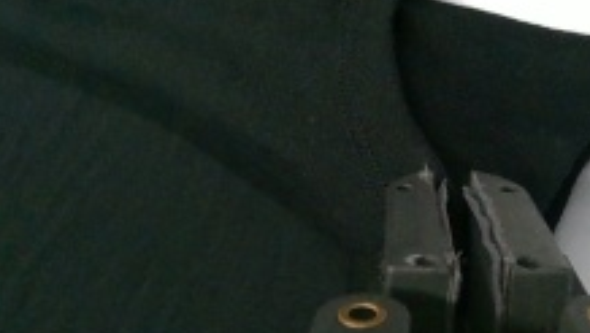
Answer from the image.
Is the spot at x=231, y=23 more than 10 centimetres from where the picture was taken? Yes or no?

Yes.

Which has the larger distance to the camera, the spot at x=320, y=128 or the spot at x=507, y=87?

The spot at x=320, y=128.

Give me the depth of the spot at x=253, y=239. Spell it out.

Eighteen centimetres.

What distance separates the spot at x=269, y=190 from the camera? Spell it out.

Eighteen centimetres.

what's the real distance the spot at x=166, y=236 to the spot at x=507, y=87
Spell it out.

Twelve centimetres.

